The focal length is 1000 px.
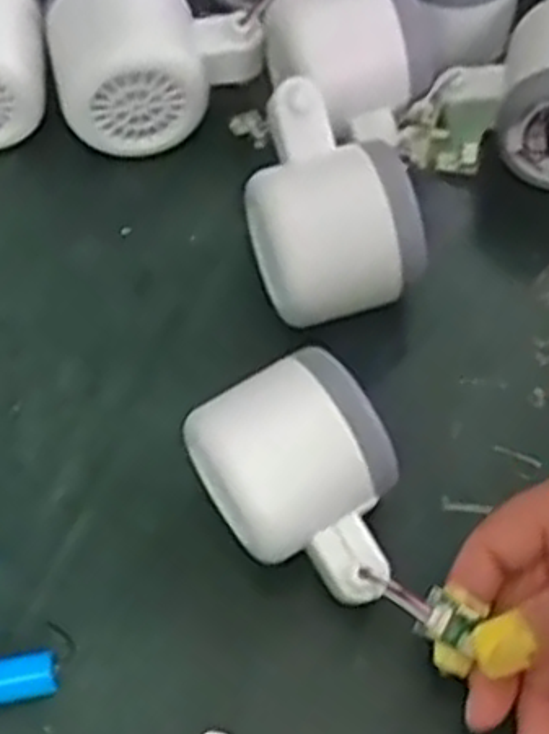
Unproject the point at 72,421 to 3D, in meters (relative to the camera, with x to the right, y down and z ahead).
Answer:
(-0.077, 0.022, 0.388)

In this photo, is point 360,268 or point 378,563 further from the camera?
point 360,268

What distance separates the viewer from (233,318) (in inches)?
15.73

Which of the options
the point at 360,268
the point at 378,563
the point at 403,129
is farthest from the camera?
the point at 403,129

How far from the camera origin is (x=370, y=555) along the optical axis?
12.96 inches

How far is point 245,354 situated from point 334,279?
4.5cm

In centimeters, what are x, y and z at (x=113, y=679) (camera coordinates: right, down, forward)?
(-5.5, 10.7, 33.6)

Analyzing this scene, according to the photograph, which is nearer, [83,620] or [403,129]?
[83,620]

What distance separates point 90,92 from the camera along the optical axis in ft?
1.369

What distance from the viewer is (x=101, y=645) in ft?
1.117

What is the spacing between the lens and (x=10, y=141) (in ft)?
1.441

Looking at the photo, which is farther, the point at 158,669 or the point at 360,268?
the point at 360,268

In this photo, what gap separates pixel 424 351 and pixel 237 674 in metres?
0.146

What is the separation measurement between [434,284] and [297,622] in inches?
5.76

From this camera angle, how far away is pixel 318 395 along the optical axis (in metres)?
0.325

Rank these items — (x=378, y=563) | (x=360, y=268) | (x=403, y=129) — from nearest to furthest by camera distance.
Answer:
(x=378, y=563) < (x=360, y=268) < (x=403, y=129)

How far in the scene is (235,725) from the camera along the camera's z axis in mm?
330

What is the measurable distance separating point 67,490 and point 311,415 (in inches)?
4.21

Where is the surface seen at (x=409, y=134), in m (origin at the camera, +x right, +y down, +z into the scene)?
(0.053, -0.088, 0.403)

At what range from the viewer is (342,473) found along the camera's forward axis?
0.321 metres

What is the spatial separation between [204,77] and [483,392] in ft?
0.552

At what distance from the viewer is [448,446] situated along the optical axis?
37.6 centimetres
